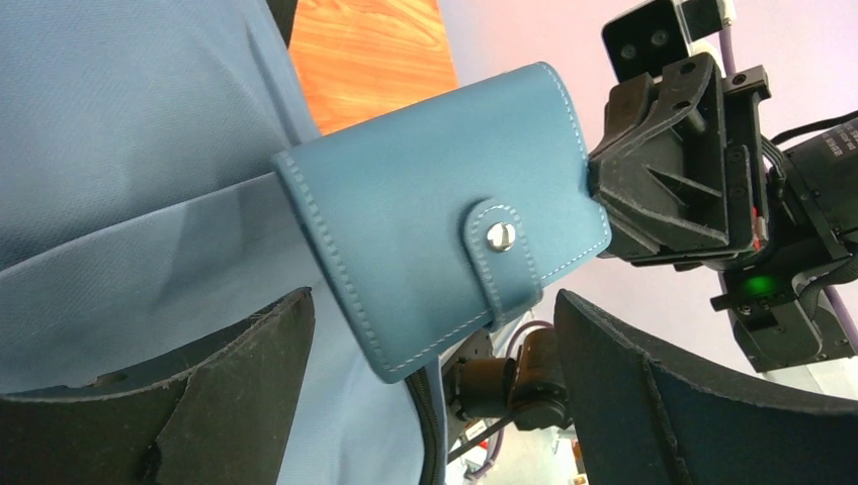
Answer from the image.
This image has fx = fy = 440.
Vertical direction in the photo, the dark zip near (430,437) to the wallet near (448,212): up.
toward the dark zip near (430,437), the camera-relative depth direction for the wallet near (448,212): farther
